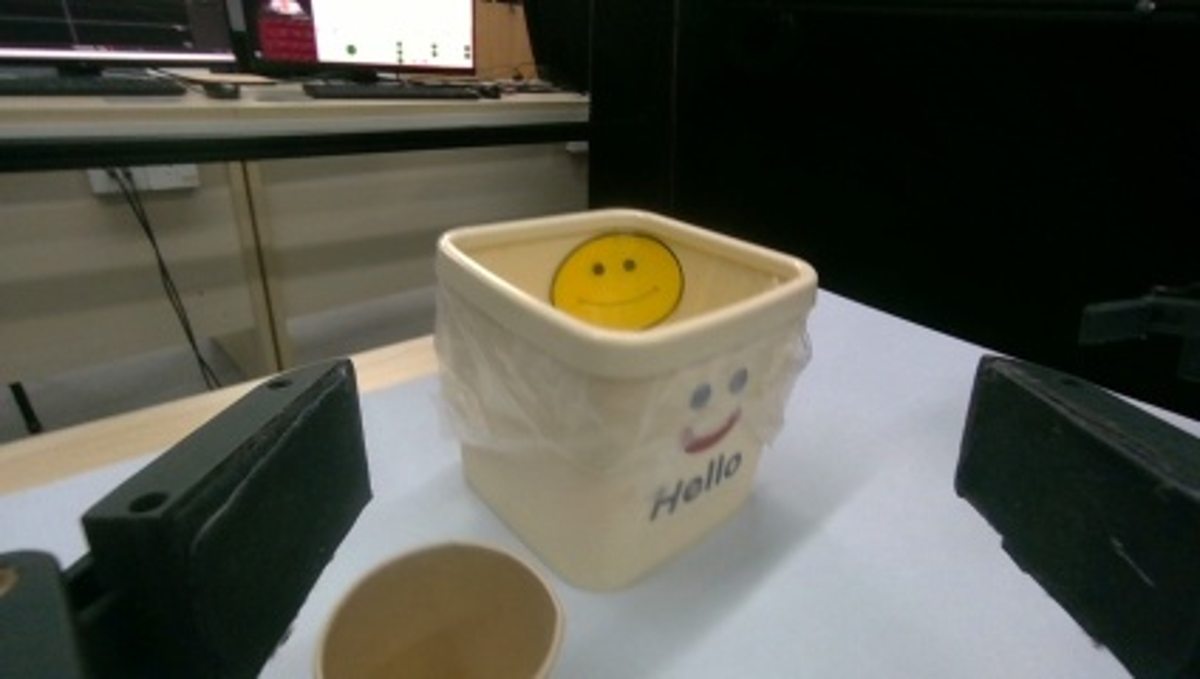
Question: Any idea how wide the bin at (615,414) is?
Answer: 18.2cm

